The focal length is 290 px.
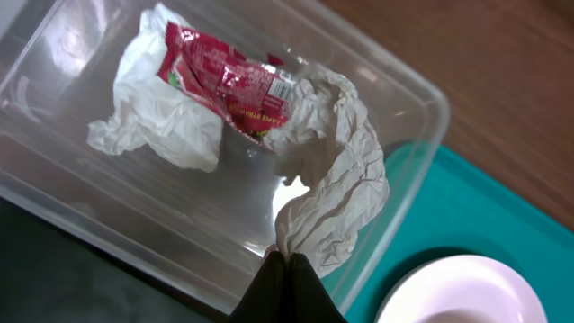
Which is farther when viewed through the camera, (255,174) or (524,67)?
(524,67)

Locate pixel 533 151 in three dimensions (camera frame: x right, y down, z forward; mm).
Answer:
(268, -11, 314)

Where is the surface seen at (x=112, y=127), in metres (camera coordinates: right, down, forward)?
(-0.129, -0.025, 0.216)

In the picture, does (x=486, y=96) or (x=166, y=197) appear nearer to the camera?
(x=166, y=197)

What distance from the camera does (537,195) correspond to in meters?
0.32

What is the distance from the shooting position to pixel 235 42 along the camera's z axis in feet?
0.88

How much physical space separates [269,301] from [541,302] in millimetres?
393

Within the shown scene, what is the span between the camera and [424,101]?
0.19m

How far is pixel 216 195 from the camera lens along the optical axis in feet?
0.88

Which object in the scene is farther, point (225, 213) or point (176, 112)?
point (225, 213)

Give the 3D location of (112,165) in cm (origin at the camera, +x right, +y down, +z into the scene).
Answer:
(-15.3, 0.4, 25.6)

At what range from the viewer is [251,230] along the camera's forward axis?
27.2cm

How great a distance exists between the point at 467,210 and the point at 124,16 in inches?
14.93

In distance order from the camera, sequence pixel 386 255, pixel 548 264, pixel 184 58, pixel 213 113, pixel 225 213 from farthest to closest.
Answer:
pixel 548 264 > pixel 386 255 > pixel 225 213 > pixel 213 113 > pixel 184 58

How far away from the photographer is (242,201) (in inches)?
10.66

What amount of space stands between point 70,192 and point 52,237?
0.04 metres

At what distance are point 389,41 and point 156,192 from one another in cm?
26.7

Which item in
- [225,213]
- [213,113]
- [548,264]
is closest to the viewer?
[213,113]

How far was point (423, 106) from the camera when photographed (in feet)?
0.63

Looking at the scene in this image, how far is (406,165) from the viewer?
288 mm

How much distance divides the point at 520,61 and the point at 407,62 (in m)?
0.13

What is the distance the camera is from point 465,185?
11.81 inches

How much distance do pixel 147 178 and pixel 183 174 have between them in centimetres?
3.1
